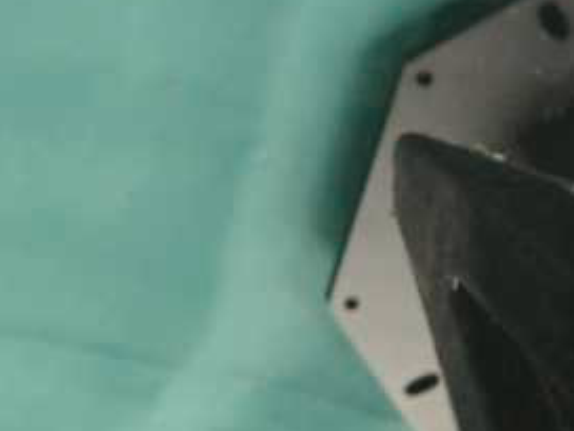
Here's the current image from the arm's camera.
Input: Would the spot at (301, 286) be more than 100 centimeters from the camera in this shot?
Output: No.
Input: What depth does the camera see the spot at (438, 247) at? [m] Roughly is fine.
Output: 0.15 meters.
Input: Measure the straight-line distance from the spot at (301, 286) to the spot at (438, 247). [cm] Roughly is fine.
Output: 31 centimeters.
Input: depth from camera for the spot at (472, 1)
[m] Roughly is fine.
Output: 0.41 meters.
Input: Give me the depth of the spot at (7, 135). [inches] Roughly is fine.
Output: 16 inches.
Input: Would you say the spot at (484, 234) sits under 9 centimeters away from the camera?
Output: No.
